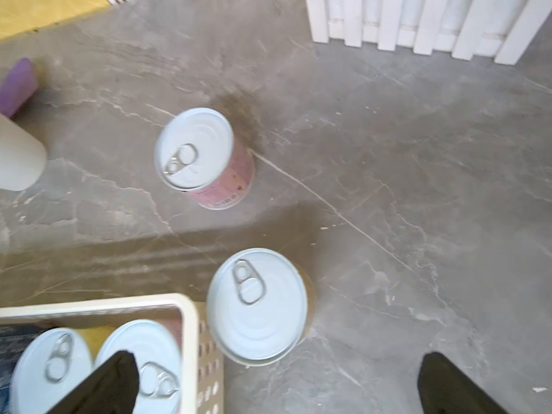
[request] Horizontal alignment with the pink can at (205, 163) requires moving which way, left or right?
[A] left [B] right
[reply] A
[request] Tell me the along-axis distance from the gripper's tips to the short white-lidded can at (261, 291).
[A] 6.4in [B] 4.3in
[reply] B
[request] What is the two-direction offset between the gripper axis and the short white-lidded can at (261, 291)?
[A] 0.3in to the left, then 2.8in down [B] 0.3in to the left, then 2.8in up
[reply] A
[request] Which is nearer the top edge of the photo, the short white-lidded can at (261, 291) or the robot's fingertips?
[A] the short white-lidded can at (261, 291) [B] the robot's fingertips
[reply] A
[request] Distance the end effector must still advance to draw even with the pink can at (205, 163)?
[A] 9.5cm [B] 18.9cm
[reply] B
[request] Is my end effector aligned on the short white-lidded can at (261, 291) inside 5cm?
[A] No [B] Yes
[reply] A
